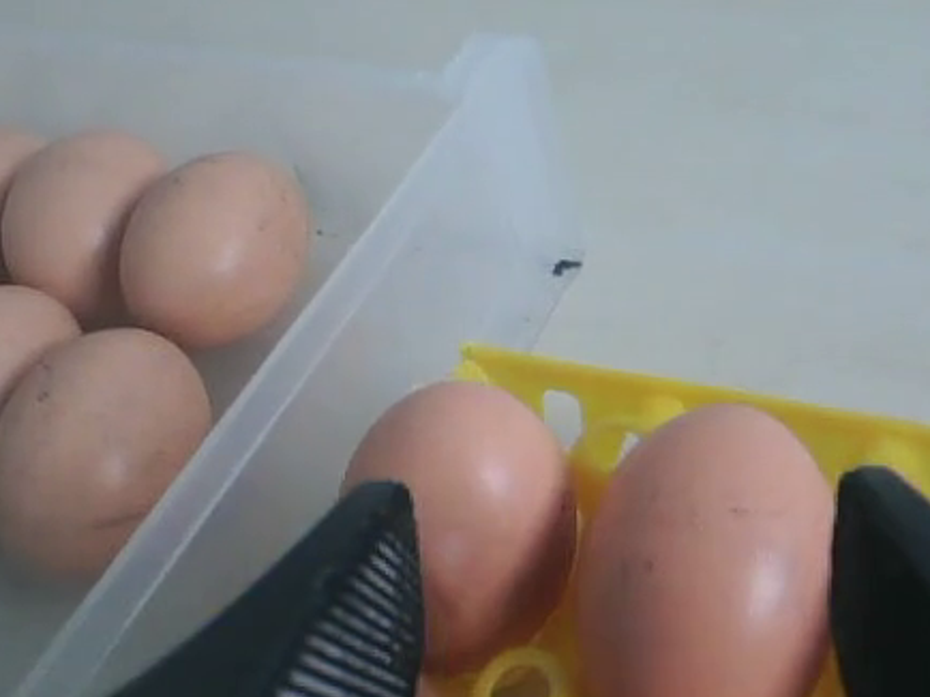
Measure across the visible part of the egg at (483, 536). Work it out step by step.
Real span ≈ 4.5 cm
Endpoints: (415, 390), (530, 635)
Span in the image = √((530 - 415)² + (635 - 390)²) = 271 px
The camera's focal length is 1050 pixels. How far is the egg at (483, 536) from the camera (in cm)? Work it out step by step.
Depth = focal length × real span / span in the image = 1050 × 4.5 / 271 = 17.4 cm
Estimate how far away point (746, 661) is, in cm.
14.9
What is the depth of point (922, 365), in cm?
25.9
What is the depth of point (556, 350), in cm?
27.8
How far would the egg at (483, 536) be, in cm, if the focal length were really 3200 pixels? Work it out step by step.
Depth = focal length × real span / span in the image = 3200 × 4.5 / 271 = 53.1 cm
